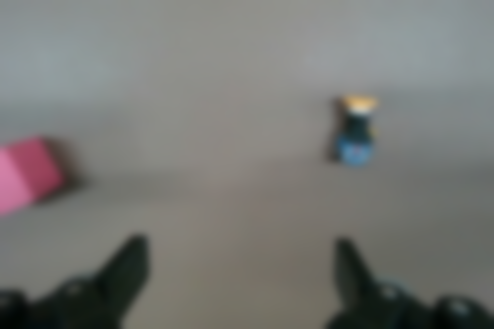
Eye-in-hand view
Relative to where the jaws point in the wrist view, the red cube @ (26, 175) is 11 mm up.
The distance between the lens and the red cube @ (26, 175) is 308 mm.
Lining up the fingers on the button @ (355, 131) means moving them 120 mm to the right and 49 mm up.
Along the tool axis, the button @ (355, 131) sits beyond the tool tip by 213 mm.
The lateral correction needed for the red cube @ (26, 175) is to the left.
